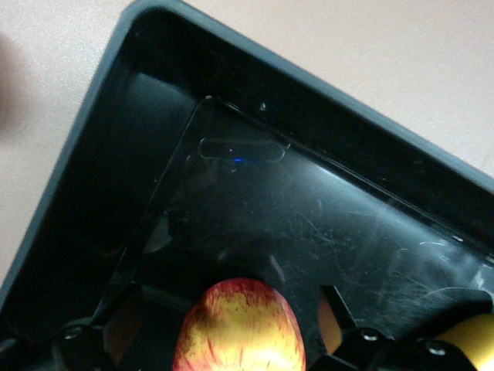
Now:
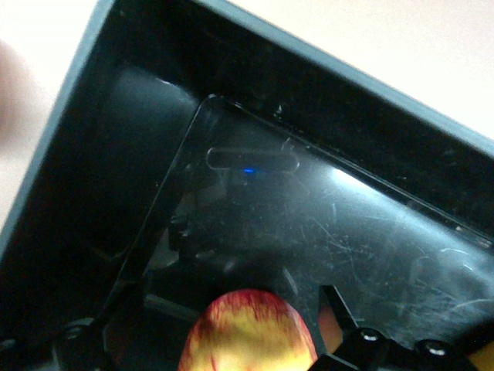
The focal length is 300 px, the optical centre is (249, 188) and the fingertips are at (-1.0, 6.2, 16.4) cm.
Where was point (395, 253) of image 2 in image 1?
[375, 245]
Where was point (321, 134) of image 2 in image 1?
[309, 137]
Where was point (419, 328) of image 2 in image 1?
[394, 313]
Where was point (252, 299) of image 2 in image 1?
[244, 287]
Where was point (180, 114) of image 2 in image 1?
[180, 112]
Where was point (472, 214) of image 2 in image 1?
[444, 213]
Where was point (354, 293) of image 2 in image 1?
[337, 281]
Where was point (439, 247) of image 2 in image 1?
[416, 241]
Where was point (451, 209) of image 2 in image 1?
[427, 207]
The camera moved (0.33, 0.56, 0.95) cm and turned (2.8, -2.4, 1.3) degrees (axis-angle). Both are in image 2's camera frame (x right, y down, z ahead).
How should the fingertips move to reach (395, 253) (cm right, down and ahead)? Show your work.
Same point in image 1: (375, 245)
Lens distortion: small
Without the rotation = (375, 245) rotated by (-2.8, 2.4, -1.3) degrees = (393, 258)
Disparity in y = 258 - 253 = 5 px, too small to triangulate
Depth by eye ≈ 17.3 cm
Right of the camera = (x - centre x) * depth / focal length = (395 - 249) * 17.3 / 300 = 8.4 cm
Down from the camera = (y - centre y) * depth / focal length = (253 - 188) * 17.3 / 300 = 3.7 cm
Offset = (right, down, depth) - fingertips = (8.4, 3.7, 17.3) - (-1.0, 6.2, 16.4) = (9.4, -2.5, 0.9) cm
If I closed now, would that point be between the fingertips? no
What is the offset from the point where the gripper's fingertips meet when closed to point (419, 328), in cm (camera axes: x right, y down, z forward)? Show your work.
Same point in image 1: (394, 313)
Lens distortion: small
Without the rotation = (394, 313) rotated by (-2.8, 2.4, -1.3) degrees = (416, 330)
Disparity in x = 416 - 419 = -3 px, too small to triangulate
Depth by eye ≈ 17.7 cm
Right of the camera ≈ 10.2 cm
Down from the camera ≈ 8.4 cm
Offset = (right, down, depth) - fingertips = (10.2, 8.4, 17.7) - (-1.0, 6.2, 16.4) = (11.2, 2.2, 1.3) cm
If I closed now, would that point be between the fingertips? no
